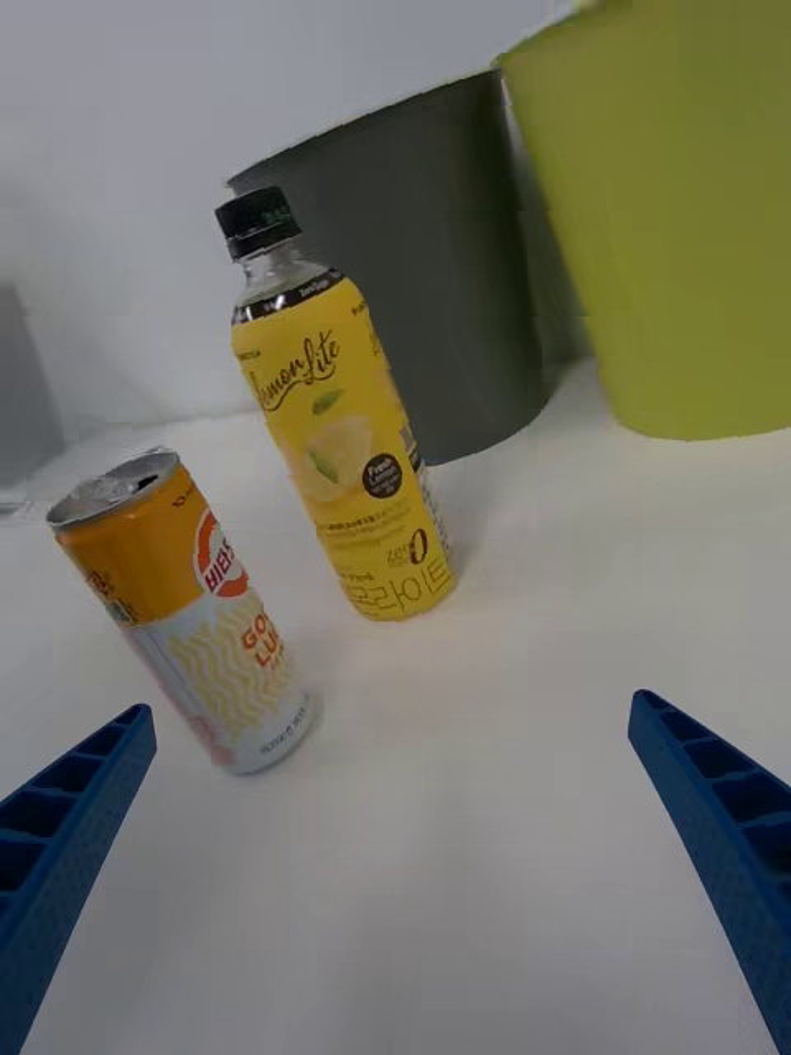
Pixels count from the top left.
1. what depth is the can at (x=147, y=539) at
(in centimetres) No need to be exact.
Estimated at 22 cm.
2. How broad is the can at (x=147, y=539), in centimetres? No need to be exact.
Just about 5 cm.
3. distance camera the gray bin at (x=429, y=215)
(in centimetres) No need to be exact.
The camera is 39 cm from the gray bin at (x=429, y=215).
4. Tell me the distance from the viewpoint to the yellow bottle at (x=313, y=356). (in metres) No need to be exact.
Close to 0.27 m.
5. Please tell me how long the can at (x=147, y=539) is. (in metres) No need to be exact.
0.14 m, roughly.
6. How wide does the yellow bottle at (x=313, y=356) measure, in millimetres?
Approximately 59 mm.
